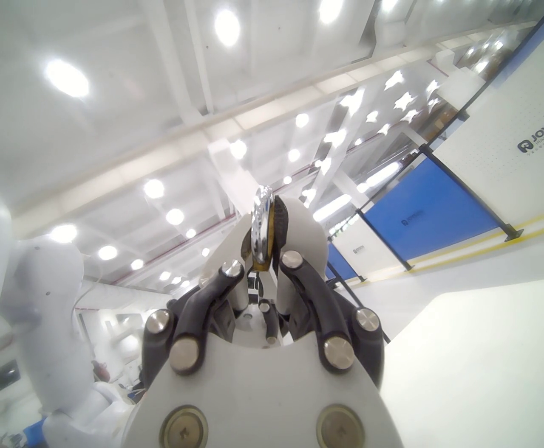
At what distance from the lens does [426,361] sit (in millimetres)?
395

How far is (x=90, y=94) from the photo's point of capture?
283.4cm

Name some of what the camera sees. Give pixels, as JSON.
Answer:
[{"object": "chrome shackle", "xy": [261, 212]}]

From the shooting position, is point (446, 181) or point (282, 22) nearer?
point (446, 181)

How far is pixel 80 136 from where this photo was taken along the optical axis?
3.136 metres

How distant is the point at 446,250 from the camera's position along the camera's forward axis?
2.451 metres

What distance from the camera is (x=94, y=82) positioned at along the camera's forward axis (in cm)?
275.1

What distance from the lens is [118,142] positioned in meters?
3.552

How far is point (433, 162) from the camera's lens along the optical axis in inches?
81.50

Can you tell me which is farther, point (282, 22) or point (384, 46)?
point (384, 46)

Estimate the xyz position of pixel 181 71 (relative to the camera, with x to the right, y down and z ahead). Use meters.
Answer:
(-1.444, -2.374, 3.216)

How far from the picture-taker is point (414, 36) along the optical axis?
4693 mm

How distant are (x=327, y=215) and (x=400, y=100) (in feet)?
13.485

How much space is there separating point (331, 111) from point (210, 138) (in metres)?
3.258

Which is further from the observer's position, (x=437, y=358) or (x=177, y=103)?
(x=177, y=103)

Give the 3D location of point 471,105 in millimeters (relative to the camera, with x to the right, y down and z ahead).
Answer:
(1660, -923, 1557)

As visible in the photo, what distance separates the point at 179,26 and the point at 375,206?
389.6 centimetres

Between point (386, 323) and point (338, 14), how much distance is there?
5250 mm
